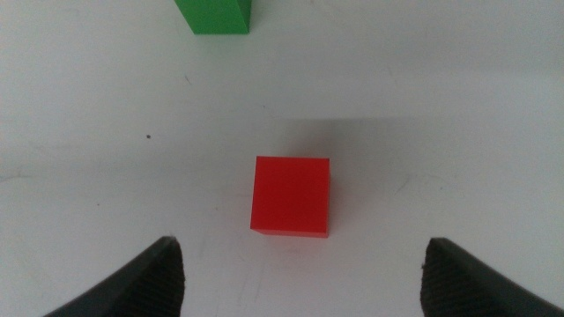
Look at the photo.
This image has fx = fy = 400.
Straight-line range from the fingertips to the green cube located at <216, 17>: 26.5 centimetres.
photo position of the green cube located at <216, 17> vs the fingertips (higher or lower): Higher.
